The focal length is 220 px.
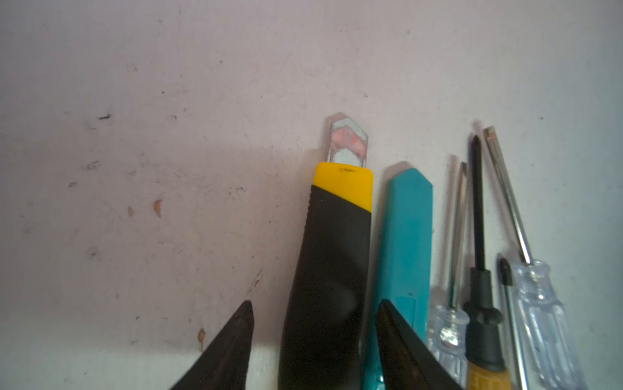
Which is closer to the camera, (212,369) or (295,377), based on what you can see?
(212,369)

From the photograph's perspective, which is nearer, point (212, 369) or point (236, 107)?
point (212, 369)

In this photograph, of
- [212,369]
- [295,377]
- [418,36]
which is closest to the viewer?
[212,369]

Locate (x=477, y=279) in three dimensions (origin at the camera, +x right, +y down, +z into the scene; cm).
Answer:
(8.5, 4.2, 11.2)

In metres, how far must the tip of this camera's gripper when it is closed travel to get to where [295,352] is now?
0.016

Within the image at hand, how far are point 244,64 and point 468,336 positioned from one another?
0.171 meters

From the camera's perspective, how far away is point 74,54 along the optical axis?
10.3 cm

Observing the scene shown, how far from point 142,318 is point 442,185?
165mm

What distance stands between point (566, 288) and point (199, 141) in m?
0.218

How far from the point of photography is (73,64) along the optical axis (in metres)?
0.103

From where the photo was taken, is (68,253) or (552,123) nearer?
(68,253)

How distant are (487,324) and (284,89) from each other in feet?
0.491

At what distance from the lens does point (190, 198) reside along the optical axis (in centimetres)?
10.7

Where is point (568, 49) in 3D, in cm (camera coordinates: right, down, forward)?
(14.8, -7.7, 12.7)

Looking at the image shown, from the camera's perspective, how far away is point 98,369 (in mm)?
103

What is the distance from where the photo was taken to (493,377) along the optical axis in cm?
10.3

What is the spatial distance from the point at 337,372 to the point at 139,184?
0.404ft

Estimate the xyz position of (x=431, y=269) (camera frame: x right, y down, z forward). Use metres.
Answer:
(0.064, 0.040, 0.118)

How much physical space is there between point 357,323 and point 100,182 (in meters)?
0.136

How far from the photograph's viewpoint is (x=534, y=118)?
0.124m

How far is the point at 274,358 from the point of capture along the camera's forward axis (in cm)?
11.0

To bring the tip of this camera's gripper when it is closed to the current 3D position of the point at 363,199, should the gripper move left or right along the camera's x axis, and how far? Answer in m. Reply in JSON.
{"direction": "right", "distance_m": 0.024}

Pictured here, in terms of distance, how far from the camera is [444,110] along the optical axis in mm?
119

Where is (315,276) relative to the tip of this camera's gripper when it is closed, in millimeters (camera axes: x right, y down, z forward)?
(2, -15, 3)

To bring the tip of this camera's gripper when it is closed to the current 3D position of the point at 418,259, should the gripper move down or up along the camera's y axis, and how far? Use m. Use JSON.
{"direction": "up", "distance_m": 0.020}

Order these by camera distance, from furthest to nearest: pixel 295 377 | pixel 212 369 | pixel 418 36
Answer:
pixel 418 36 → pixel 295 377 → pixel 212 369

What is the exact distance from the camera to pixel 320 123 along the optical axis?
113 millimetres
